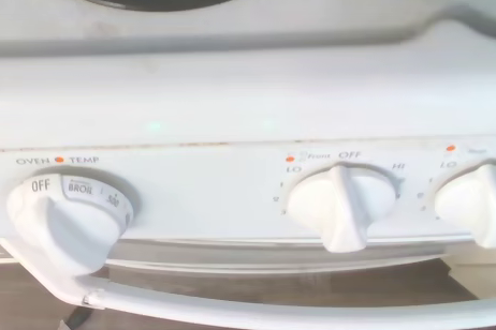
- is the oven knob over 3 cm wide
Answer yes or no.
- Yes
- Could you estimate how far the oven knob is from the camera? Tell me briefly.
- Around 29.3 cm.
